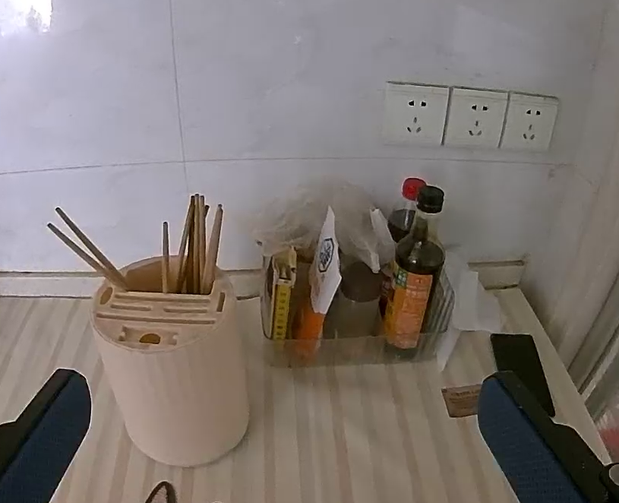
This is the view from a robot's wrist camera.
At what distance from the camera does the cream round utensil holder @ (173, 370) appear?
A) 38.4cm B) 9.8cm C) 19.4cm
A
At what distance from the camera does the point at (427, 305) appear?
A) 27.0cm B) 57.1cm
B
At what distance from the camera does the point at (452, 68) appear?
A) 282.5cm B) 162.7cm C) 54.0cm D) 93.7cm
C
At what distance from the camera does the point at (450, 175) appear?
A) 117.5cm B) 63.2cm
B
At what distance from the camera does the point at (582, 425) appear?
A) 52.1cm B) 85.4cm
A
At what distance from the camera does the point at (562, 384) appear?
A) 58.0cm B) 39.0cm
A
